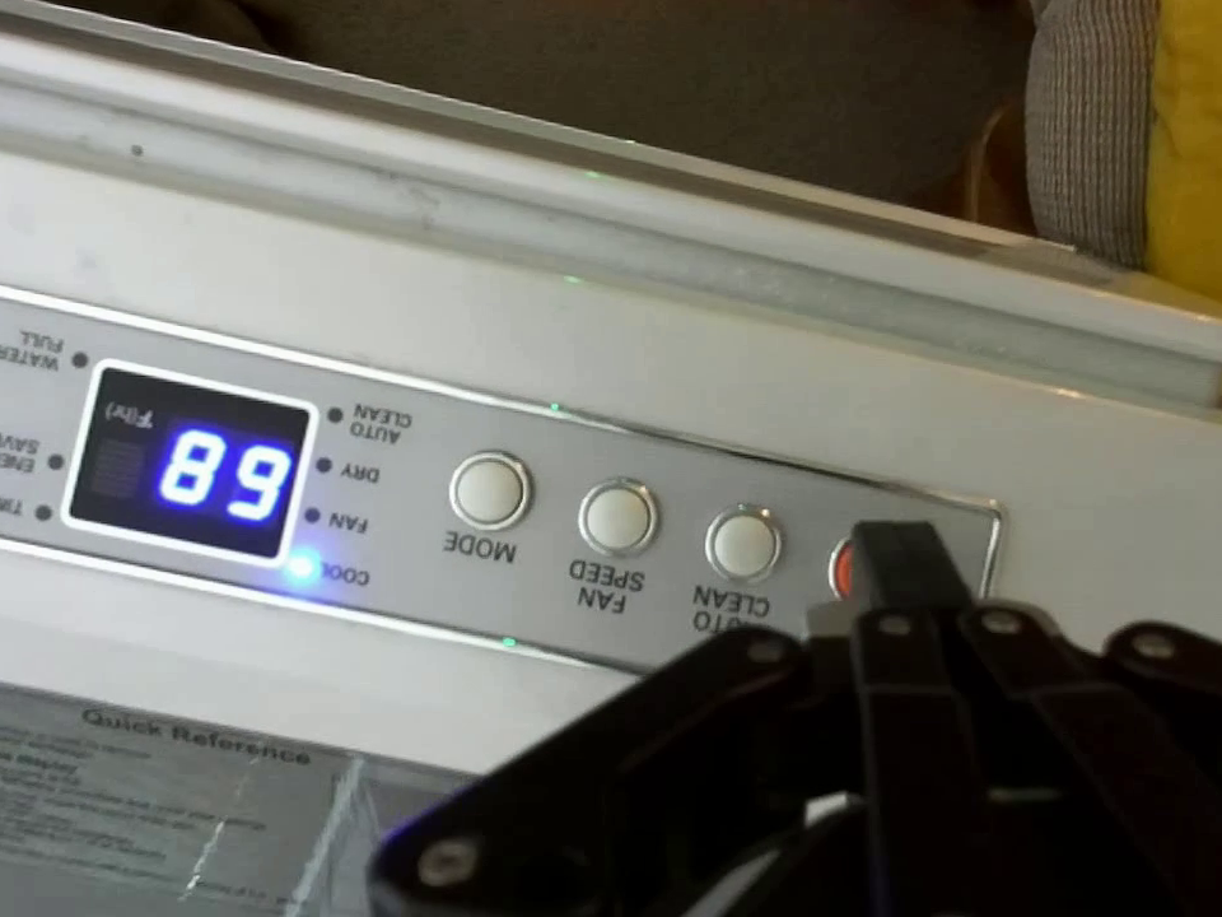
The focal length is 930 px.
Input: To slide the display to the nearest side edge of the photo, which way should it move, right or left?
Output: left
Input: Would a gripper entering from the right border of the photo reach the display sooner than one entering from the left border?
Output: no
